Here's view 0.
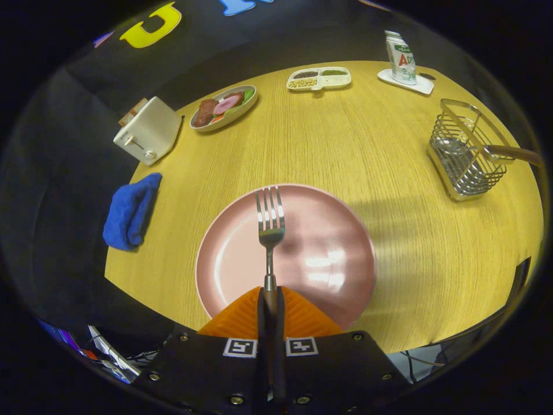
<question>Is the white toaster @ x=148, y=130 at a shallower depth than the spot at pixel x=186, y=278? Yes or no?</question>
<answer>No.</answer>
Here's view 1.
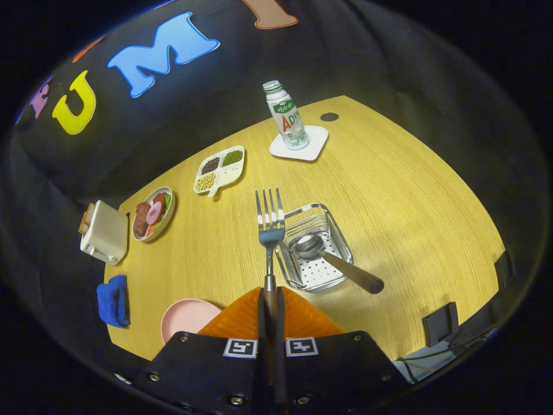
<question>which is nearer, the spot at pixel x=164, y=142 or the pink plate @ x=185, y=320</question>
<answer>pink plate @ x=185, y=320</answer>
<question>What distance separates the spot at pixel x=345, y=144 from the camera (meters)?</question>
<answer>0.386</answer>
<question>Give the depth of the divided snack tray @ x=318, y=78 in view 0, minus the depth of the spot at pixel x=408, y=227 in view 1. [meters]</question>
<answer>0.097</answer>
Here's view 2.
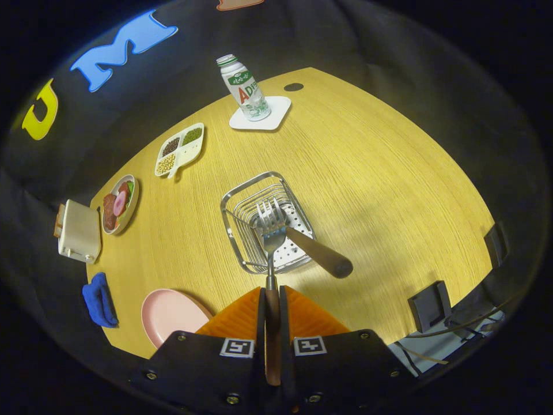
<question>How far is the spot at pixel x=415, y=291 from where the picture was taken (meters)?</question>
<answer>0.159</answer>
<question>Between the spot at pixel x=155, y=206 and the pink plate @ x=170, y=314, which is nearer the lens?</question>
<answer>pink plate @ x=170, y=314</answer>
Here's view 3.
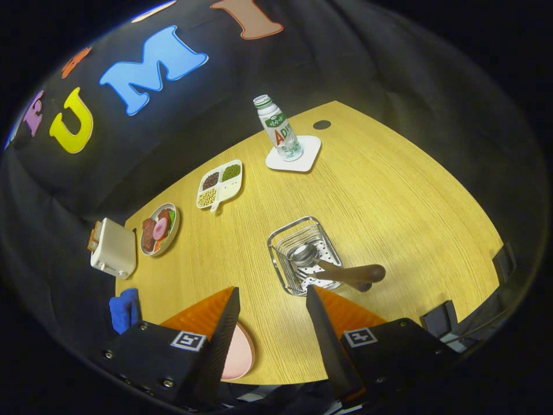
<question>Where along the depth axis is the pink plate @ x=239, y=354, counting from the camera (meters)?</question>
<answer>0.217</answer>
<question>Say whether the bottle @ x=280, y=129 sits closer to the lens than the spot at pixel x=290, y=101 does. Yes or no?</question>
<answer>Yes.</answer>
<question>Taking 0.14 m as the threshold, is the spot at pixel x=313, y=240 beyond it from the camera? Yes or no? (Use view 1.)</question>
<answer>Yes.</answer>
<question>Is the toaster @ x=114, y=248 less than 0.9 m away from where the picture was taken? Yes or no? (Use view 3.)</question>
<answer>Yes.</answer>
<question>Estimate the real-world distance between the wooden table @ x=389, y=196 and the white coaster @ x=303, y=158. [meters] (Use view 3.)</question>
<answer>0.221</answer>
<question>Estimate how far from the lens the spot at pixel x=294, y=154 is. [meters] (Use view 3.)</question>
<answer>0.428</answer>
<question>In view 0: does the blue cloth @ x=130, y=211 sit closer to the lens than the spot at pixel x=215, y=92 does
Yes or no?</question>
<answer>Yes.</answer>
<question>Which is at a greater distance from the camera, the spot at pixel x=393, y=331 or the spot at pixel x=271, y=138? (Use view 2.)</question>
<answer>spot at pixel x=271, y=138</answer>
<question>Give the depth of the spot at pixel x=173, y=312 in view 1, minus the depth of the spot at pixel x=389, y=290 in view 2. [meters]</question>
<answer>0.083</answer>
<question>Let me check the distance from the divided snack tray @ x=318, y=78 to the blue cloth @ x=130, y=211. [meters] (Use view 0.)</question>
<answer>0.519</answer>
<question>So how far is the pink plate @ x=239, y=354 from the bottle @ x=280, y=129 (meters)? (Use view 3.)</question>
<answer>0.497</answer>
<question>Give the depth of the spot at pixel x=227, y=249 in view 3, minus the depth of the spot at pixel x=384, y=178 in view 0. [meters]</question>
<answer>0.175</answer>
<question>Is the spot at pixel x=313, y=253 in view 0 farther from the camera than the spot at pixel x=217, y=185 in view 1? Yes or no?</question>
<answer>No.</answer>
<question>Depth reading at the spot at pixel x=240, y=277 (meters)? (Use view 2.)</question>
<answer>0.241</answer>
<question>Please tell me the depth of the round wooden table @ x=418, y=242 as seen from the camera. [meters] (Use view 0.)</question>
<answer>0.147</answer>
